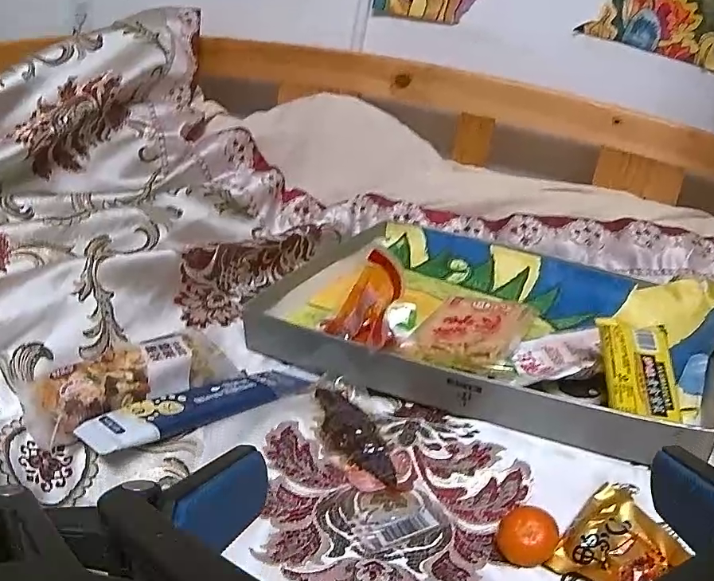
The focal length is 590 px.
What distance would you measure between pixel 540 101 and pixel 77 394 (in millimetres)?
604

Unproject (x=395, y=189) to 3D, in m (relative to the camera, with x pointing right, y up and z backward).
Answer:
(0.042, 0.116, -0.681)

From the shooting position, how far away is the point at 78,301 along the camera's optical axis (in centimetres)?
40.4

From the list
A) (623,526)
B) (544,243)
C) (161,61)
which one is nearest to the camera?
(623,526)

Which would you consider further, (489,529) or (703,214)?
(703,214)

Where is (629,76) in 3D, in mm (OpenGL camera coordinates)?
(345, 285, -685)

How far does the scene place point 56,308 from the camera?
0.39m

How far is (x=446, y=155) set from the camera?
0.74 metres

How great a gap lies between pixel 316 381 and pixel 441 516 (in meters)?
0.14

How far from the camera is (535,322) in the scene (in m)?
0.48

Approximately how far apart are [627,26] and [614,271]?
1.215 ft

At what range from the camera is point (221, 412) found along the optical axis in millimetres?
348

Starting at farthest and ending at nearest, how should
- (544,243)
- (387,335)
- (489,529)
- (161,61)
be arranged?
1. (161,61)
2. (544,243)
3. (387,335)
4. (489,529)

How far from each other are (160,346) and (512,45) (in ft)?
1.96

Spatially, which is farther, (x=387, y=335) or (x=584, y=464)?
(x=387, y=335)

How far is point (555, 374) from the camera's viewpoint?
38.9cm

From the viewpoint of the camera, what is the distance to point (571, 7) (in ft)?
2.23

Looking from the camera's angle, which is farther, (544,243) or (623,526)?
(544,243)

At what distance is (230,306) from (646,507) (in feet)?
1.14

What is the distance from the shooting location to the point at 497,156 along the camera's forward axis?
28.44 inches

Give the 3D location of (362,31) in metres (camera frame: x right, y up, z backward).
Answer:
(-0.002, 0.357, -0.775)

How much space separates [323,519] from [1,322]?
0.858 ft

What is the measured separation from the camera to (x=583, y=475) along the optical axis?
31.0 cm
